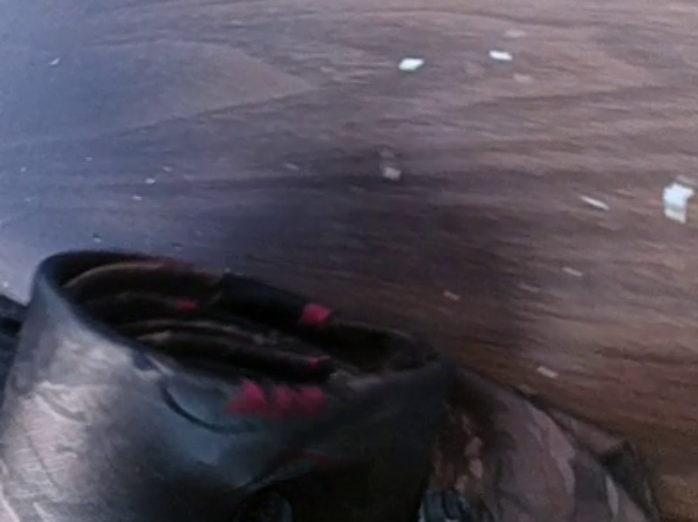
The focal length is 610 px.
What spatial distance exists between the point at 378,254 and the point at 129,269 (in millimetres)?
54

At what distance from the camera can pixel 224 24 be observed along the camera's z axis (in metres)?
0.168

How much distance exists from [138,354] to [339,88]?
9.1 cm

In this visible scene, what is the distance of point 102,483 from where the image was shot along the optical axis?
0.076 m

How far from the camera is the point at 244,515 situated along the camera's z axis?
0.086m

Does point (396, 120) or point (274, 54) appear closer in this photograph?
point (396, 120)

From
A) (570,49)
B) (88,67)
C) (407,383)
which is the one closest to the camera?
(407,383)

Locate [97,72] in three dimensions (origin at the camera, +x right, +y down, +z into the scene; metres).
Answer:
(-0.091, -0.066, 0.198)

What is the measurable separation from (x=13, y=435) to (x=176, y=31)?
0.140 meters

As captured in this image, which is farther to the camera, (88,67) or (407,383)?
(88,67)

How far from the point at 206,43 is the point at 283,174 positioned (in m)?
0.056

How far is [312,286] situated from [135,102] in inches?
3.68

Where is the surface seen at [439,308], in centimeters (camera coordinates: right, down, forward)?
(1.8, 1.0, 12.3)

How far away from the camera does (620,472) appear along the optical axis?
97mm

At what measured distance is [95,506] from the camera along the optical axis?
3.03 inches

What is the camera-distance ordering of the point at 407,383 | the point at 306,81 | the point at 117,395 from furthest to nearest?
the point at 306,81, the point at 407,383, the point at 117,395

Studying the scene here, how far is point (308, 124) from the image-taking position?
0.146 m

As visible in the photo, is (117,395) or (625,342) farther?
(625,342)

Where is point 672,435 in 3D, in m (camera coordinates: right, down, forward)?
(0.058, 0.033, 0.096)

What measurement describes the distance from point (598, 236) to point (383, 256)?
46 millimetres

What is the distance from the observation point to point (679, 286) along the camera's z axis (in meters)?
0.100

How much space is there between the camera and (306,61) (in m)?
0.150

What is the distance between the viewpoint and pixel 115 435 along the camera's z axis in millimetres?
75
